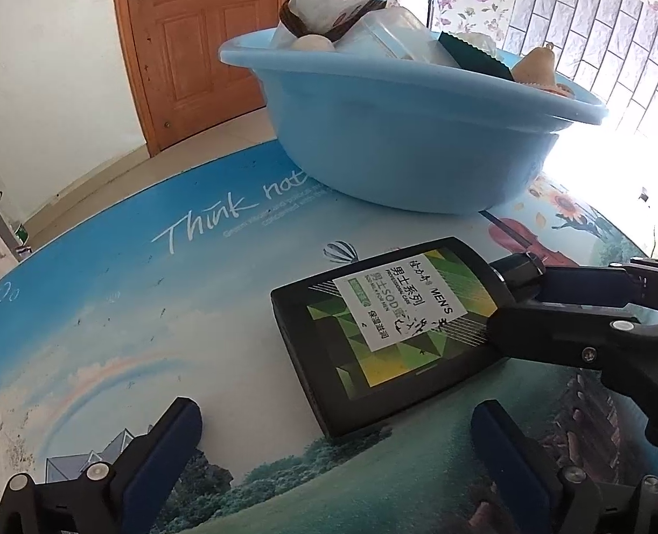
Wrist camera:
Of the two, the spot at x=153, y=147 and the spot at x=132, y=384, the farther is the spot at x=153, y=147.
From the lens, the spot at x=358, y=187 is about 0.178 metres away.
Along the camera's viewing axis, the spot at x=475, y=68 is 0.151 metres out.
The camera's distance to the spot at x=55, y=304 comes out to 0.147 metres.
The distance from the camera to the spot at x=461, y=514 is 0.082 metres.
Seen from the camera, the spot at x=354, y=364 lies at a depth of 0.098 metres.
The spot at x=354, y=364 lies at a distance from the spot at x=358, y=187 of about 0.109 metres.
